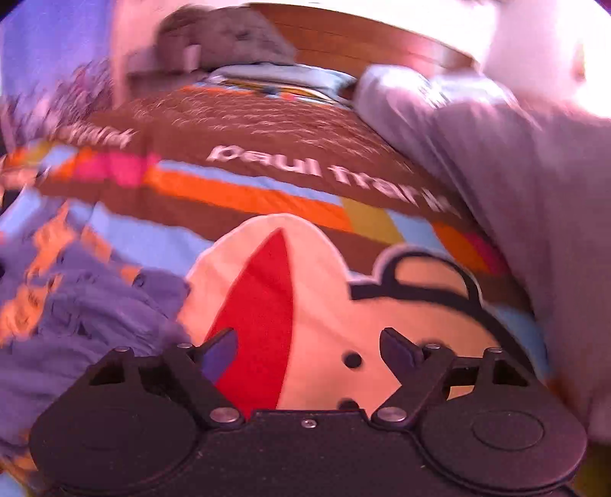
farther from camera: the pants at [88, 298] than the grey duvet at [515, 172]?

no

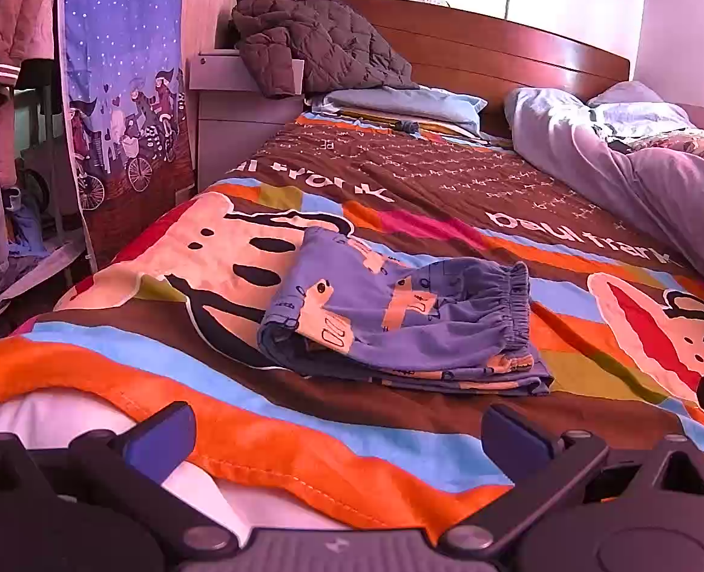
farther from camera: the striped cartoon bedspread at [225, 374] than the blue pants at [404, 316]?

no

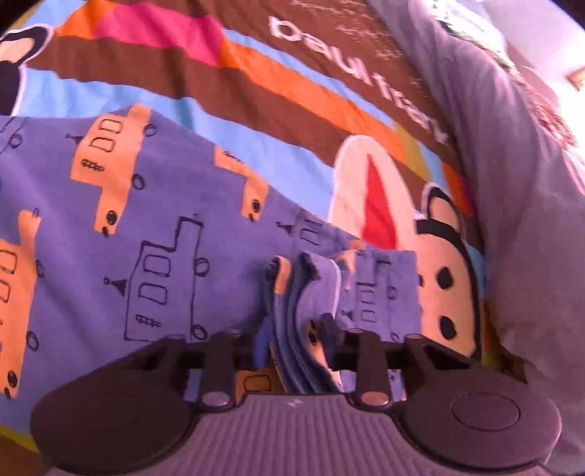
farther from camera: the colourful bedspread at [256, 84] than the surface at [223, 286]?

yes

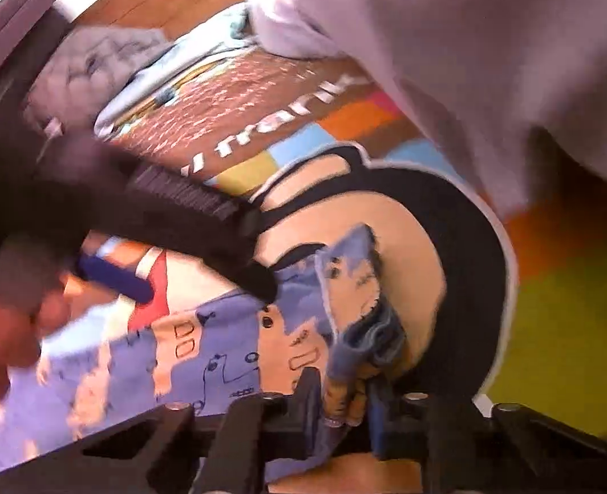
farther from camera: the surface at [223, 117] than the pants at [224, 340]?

yes

